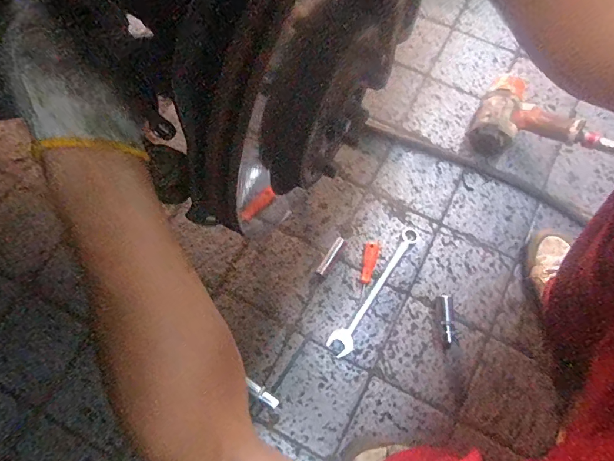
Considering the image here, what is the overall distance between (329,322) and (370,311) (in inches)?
3.04

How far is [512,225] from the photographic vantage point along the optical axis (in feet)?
2.451

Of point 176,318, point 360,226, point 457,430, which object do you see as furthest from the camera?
point 360,226

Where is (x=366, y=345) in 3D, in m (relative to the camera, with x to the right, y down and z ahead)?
(0.104, 0.201, 0.672)

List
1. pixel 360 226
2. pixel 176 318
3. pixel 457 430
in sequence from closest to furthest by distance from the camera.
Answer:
1. pixel 176 318
2. pixel 457 430
3. pixel 360 226

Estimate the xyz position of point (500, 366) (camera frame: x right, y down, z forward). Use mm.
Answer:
(334, 234, 657)

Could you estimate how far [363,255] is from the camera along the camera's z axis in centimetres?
72.8

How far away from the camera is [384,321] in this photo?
2.248 feet

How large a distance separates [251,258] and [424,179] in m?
0.379

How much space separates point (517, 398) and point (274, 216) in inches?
20.82

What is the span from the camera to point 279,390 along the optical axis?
0.649 m

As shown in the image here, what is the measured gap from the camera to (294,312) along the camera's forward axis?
0.696m

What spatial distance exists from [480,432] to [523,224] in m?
0.387

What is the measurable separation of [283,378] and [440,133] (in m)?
0.580

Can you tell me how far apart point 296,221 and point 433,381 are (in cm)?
37.5

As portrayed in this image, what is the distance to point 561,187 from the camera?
2.546 ft

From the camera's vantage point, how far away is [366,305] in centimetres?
69.5

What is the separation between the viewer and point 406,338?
0.675m

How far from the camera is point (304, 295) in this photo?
0.704 meters

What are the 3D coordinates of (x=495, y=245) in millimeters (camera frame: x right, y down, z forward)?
(360, 29, 736)

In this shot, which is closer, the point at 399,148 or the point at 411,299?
the point at 411,299

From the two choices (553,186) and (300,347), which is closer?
(300,347)

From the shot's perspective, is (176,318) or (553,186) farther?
(553,186)
